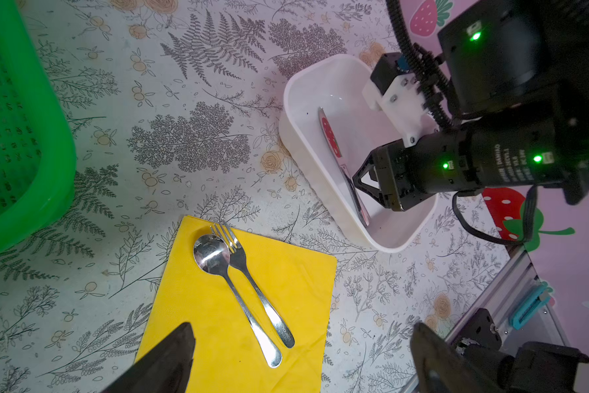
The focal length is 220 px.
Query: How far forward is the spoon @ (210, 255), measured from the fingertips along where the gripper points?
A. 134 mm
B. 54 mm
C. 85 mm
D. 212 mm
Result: A
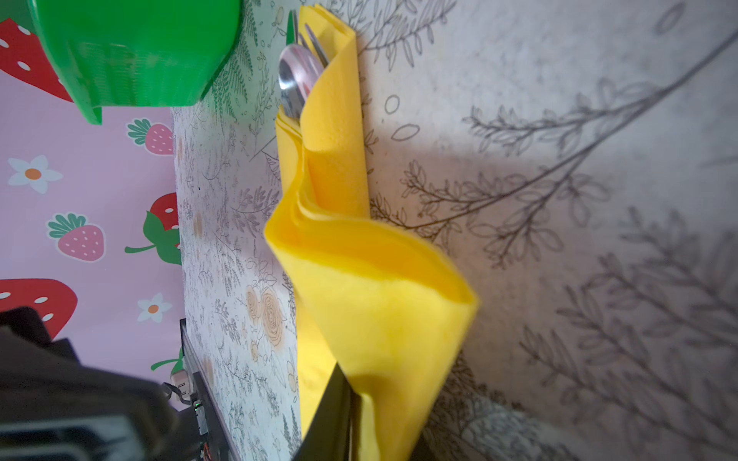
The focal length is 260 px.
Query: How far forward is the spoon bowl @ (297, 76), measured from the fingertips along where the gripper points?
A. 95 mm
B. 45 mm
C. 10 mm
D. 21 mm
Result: B
